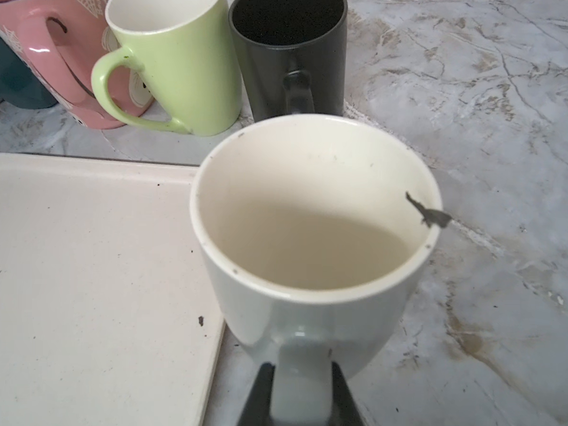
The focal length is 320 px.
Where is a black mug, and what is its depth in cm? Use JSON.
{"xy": [289, 15], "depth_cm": 24.7}
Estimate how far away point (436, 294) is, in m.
0.21
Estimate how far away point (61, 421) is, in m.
0.19
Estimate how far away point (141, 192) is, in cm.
26.5
